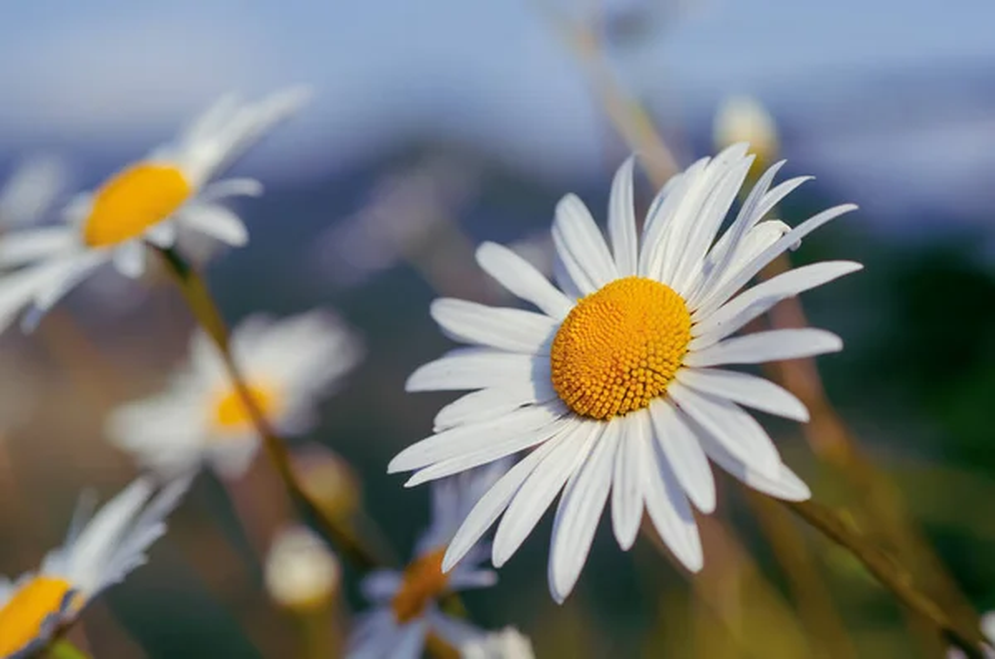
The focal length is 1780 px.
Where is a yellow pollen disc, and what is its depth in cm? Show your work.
Pixel: (621, 347)
Opposite edges: (564, 402), (675, 292)
Size in pixels = √((675 - 564)² + (402 - 292)²) = 156 px
True size ≈ 1.5 cm
Depth = focal length · true size / size in pixels = 1780 · 1.5 / 156 = 17.1 cm
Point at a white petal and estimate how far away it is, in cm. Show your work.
Pixel: (581, 513)
Opposite edges: (554, 598), (611, 424)
Size in pixels = √((611 - 554)² + (598 - 424)²) = 183 px
True size ≈ 1.6 cm
Depth = focal length · true size / size in pixels = 1780 · 1.6 / 183 = 15.6 cm
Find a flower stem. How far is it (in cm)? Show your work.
Pixel: (257, 417)
Opposite edges: (165, 251), (364, 570)
Size in pixels = √((364 - 165)² + (570 - 251)²) = 376 px
True size ≈ 4.3 cm
Depth = focal length · true size / size in pixels = 1780 · 4.3 / 376 = 20.4 cm
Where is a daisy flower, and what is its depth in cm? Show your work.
Pixel: (626, 367)
Opposite edges: (443, 566), (801, 178)
Size in pixels = √((801 - 443)² + (566 - 178)²) = 528 px
True size ≈ 5.0 cm
Depth = focal length · true size / size in pixels = 1780 · 5.0 / 528 = 16.9 cm
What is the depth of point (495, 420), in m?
0.176
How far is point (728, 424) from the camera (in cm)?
15.3
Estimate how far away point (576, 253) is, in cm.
19.0
